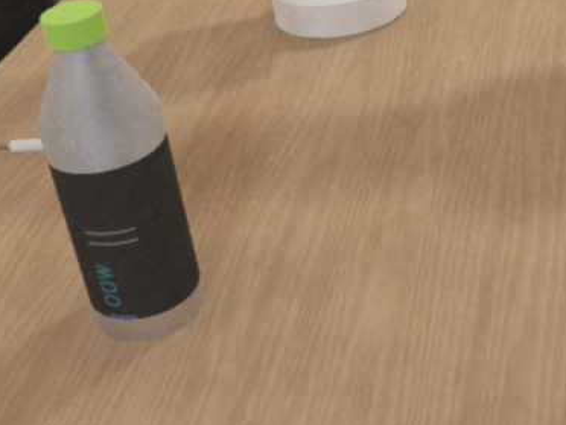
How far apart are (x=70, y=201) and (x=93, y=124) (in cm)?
4.8

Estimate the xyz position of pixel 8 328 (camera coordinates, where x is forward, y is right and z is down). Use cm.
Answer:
(61.8, -15.5, 6.5)

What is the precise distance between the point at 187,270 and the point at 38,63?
0.423 meters

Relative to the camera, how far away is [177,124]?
80.2 centimetres

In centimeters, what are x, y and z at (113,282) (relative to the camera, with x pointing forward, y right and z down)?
(56.9, -8.8, 3.6)

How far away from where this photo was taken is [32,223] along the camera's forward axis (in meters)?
0.713

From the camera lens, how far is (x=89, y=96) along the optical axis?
52.3 centimetres

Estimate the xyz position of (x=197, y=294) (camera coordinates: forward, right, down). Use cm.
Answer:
(59.8, -4.7, 4.5)

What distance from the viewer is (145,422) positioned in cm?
53.3

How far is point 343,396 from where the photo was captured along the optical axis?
0.528 meters

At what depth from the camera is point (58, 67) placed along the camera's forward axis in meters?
0.526

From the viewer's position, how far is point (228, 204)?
2.278 feet

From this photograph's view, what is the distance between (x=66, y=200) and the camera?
55.3 centimetres

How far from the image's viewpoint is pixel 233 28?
3.084 ft
